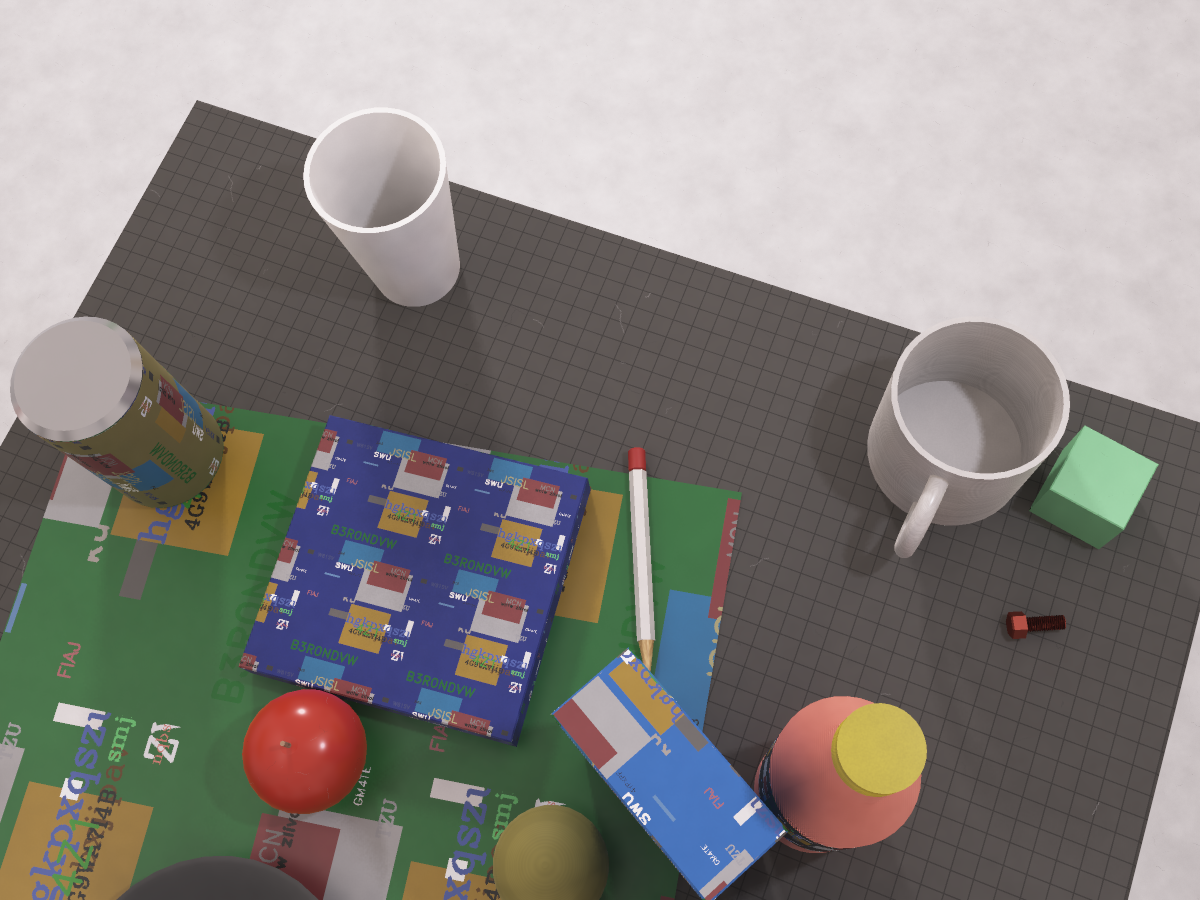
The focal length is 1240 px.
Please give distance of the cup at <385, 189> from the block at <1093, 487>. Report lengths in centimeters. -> 42.1 centimeters
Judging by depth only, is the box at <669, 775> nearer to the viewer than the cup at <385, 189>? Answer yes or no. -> yes
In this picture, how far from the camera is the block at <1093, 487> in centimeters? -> 63.8 centimeters
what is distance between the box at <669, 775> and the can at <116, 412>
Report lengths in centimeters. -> 32.2 centimeters
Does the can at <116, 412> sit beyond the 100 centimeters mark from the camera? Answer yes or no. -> no
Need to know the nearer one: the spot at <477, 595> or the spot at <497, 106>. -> the spot at <477, 595>
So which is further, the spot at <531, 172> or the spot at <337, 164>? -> the spot at <531, 172>
